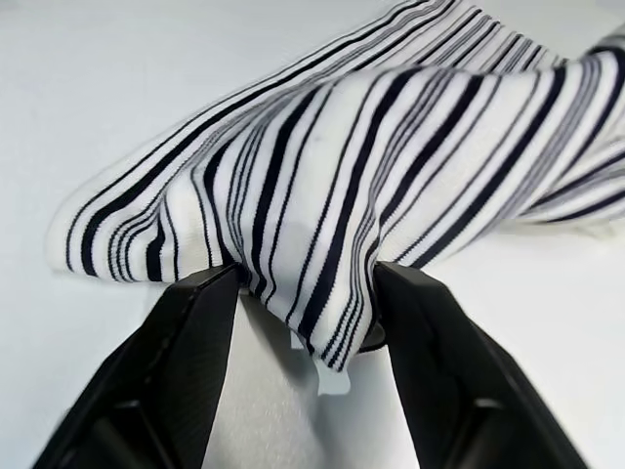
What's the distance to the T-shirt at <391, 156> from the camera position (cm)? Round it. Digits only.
10
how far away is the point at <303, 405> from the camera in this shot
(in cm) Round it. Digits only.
9
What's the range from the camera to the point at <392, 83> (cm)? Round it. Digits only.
10
